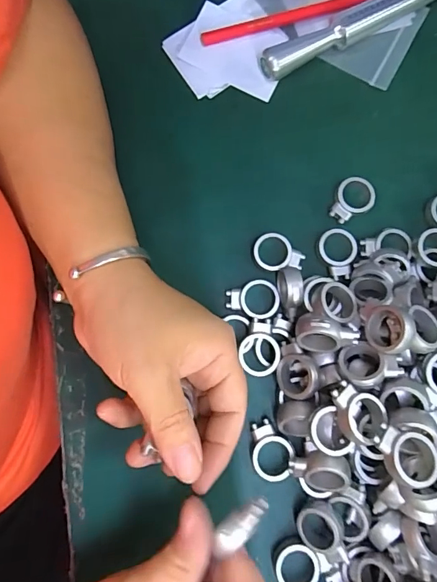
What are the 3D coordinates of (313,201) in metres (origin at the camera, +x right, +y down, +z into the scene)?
(0.067, -0.064, 0.282)

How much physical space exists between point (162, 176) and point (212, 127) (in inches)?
2.04

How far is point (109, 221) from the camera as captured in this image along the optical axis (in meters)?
0.221

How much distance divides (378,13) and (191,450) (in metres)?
0.312

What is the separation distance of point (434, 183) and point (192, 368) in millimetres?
215

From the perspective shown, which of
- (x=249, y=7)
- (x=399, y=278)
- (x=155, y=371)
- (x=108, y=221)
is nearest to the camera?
(x=155, y=371)

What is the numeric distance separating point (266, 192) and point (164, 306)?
0.121 metres

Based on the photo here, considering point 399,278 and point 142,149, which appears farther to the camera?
point 142,149

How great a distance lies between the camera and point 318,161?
287mm

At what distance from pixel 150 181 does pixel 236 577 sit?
0.230 meters

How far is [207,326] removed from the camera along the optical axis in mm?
218

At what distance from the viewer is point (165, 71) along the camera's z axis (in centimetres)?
29.5

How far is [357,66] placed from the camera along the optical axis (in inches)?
11.85

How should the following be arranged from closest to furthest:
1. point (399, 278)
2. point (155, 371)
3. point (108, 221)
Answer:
point (155, 371), point (108, 221), point (399, 278)

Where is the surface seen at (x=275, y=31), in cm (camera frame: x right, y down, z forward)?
(4.3, -19.5, 28.9)

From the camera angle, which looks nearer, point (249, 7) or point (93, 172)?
point (93, 172)

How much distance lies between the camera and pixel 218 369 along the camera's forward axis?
21.7 centimetres

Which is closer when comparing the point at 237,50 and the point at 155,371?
the point at 155,371

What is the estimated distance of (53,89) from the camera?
0.227 metres

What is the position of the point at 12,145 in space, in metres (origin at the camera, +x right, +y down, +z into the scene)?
(-0.112, -0.081, 0.220)

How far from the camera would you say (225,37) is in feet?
0.940

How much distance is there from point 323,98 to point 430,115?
0.079 meters

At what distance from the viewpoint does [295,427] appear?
264 mm
